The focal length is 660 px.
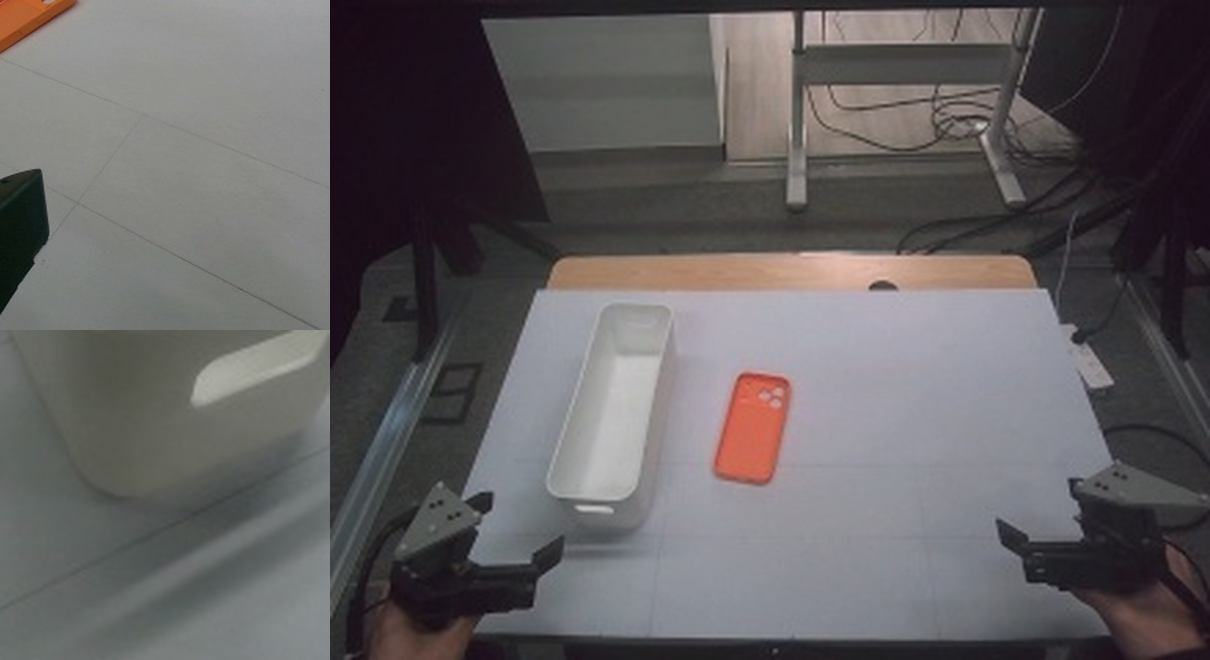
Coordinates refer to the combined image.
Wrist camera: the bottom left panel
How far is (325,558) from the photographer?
20.8cm

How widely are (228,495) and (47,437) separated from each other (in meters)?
0.064

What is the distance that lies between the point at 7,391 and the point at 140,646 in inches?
3.95

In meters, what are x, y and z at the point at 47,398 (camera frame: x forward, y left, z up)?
(0.212, 0.038, 0.032)

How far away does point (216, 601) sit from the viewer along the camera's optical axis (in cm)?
20.0

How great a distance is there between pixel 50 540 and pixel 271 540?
0.227 ft

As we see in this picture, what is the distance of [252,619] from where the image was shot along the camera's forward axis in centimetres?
19.8

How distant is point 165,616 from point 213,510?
0.125ft

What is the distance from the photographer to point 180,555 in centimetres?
20.5

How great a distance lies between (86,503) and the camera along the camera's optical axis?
8.33 inches

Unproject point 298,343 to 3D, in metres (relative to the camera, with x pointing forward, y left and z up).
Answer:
(0.241, -0.049, 0.056)

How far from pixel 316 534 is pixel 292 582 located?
0.062ft

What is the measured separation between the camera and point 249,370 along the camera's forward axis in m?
0.236

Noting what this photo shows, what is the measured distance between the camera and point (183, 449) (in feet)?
0.616

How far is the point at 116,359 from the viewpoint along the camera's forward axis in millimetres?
136

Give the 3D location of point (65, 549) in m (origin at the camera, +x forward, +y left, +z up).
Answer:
(0.204, 0.031, -0.016)

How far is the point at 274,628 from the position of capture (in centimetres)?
19.7

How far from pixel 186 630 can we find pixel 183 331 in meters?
0.096
